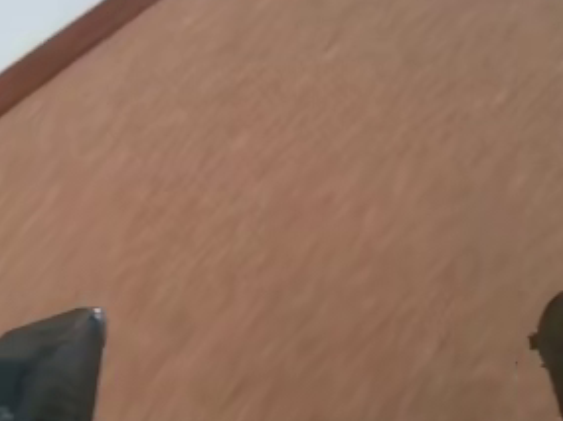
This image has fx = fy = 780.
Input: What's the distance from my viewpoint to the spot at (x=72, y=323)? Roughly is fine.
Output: 96 millimetres
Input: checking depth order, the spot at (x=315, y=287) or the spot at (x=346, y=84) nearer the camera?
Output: the spot at (x=315, y=287)
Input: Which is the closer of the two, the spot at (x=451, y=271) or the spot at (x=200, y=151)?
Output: the spot at (x=451, y=271)
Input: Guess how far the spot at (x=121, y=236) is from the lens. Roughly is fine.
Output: 231 millimetres
